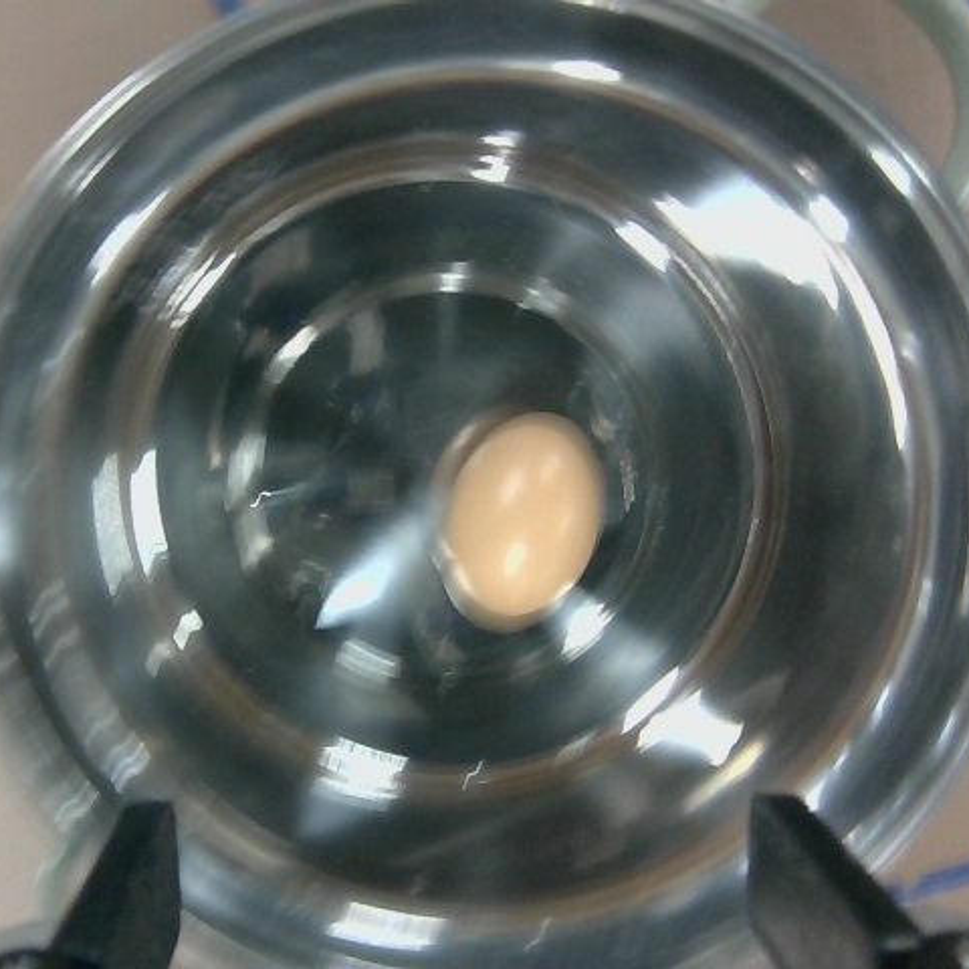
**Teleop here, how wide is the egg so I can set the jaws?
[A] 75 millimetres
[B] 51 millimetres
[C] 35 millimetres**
B

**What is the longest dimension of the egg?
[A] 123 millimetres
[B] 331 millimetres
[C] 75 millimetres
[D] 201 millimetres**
C

